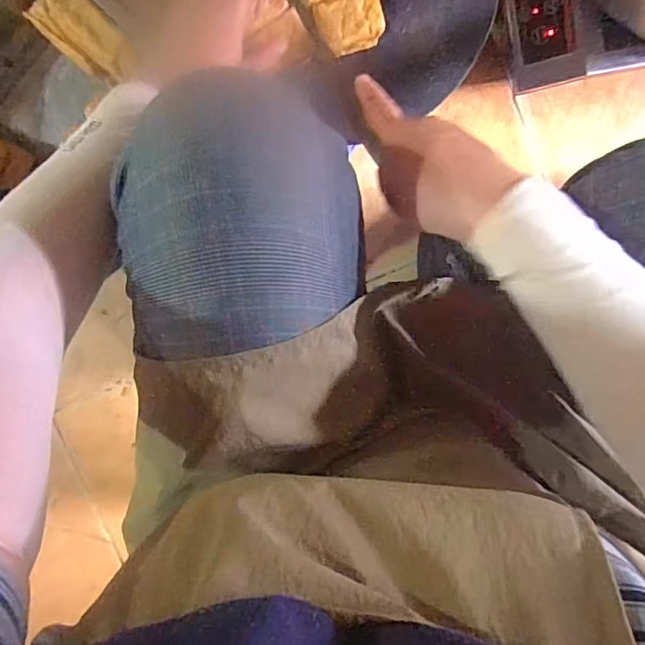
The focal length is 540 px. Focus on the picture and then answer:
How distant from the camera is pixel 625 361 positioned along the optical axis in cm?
31.7

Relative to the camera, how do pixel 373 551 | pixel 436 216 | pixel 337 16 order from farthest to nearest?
1. pixel 337 16
2. pixel 436 216
3. pixel 373 551

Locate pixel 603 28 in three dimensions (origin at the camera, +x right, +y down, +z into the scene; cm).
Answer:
(34.1, -35.7, 65.9)

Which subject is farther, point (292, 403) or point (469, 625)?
point (292, 403)

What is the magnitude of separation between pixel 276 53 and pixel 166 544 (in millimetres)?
386

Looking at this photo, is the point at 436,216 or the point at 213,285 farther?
the point at 436,216

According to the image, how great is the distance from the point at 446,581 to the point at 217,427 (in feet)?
0.522

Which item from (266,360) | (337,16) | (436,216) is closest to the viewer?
(266,360)

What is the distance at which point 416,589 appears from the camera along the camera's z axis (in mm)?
218

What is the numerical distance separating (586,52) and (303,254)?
57.7cm

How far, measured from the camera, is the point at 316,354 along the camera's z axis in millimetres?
330

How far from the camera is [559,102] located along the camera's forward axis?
2.550 ft

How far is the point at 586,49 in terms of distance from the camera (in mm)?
668

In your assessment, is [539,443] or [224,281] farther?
[539,443]

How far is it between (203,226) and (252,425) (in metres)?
0.123

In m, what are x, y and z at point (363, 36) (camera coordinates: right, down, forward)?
(0.034, -0.245, 0.456)

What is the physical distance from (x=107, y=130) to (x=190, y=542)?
0.882 feet

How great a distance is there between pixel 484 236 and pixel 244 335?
15.3cm

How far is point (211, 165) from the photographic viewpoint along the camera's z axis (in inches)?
10.56

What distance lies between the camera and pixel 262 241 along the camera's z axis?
28.8cm

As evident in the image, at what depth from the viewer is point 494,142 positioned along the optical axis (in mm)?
795

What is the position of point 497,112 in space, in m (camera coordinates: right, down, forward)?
(0.251, -0.302, 0.778)

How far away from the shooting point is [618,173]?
40.6cm
